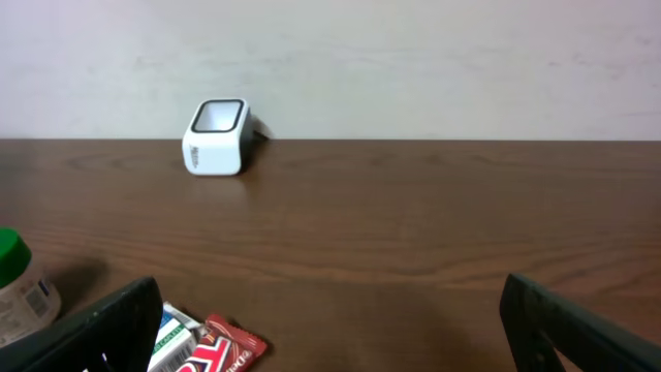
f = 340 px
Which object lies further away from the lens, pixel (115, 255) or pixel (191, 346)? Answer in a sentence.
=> I think pixel (115, 255).
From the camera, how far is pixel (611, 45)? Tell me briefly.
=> 49.3 centimeters or so.
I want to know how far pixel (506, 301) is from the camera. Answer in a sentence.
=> It's 9.3 centimeters away.
